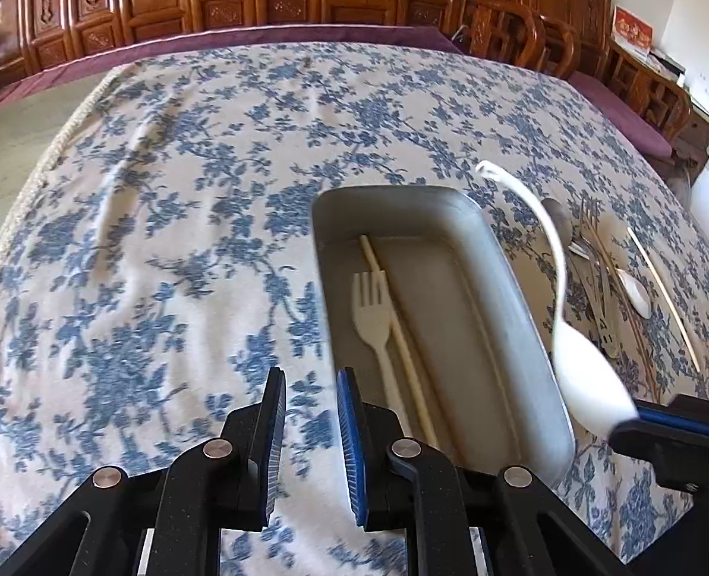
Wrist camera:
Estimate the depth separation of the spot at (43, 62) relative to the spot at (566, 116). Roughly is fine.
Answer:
0.28m
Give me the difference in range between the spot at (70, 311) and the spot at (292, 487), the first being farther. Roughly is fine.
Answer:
0.04m
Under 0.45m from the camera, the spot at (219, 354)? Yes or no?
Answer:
yes
